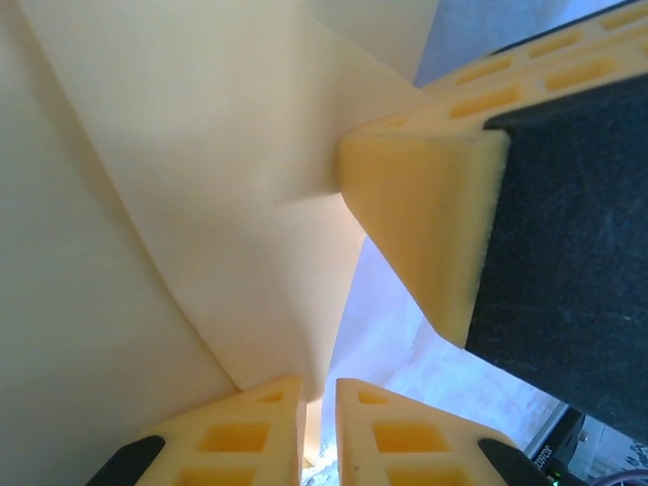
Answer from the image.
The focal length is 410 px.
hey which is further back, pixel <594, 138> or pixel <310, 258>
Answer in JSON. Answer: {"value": "pixel <310, 258>"}
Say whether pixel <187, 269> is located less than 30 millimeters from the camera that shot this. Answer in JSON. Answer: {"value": false}
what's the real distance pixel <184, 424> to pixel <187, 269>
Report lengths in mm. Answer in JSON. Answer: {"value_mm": 26}
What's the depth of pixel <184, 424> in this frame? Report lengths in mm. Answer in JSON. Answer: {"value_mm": 67}
